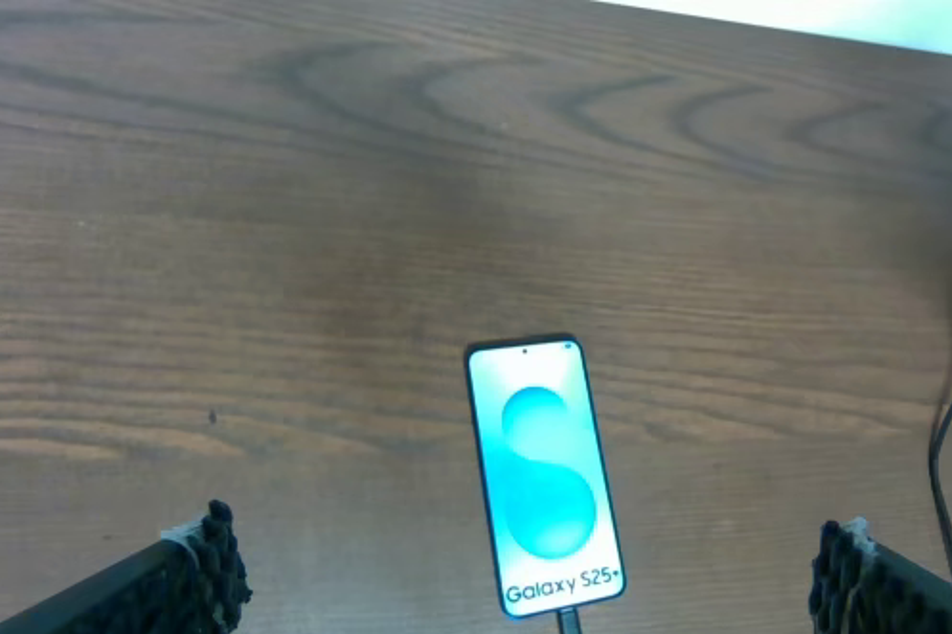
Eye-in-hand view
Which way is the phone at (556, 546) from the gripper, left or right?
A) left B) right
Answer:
B)
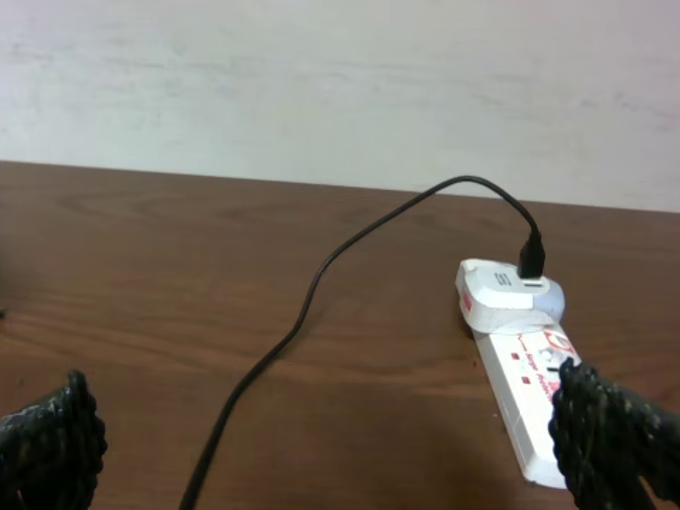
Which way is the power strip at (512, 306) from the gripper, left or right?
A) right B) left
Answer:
A)
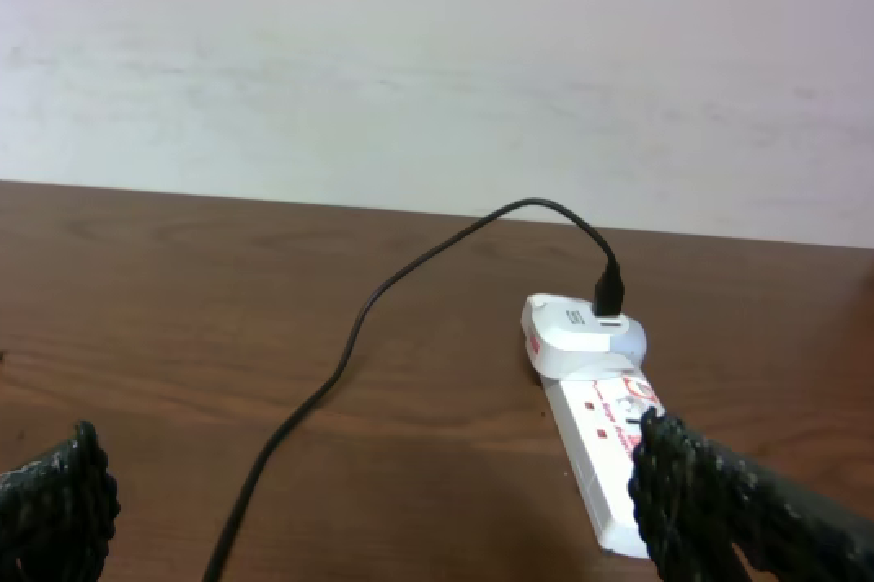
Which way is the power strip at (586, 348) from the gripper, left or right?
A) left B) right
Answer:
B)
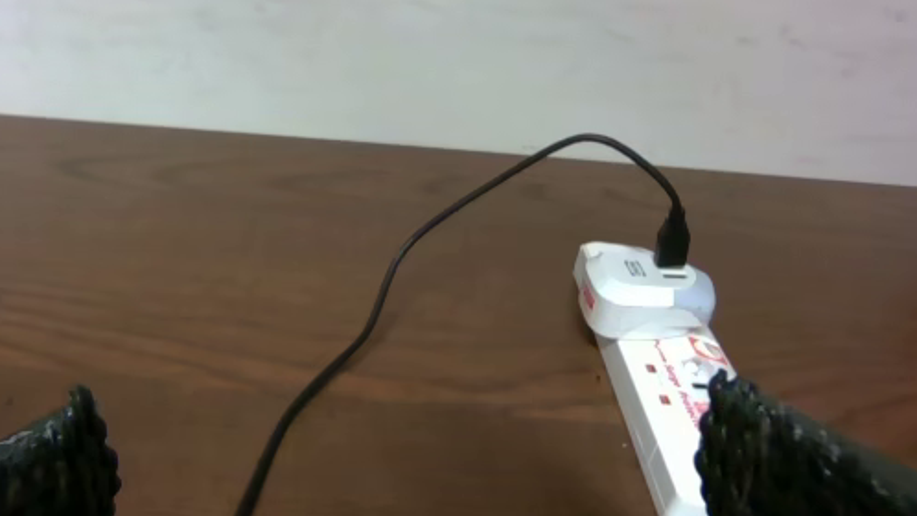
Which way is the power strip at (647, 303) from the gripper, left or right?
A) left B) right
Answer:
B)
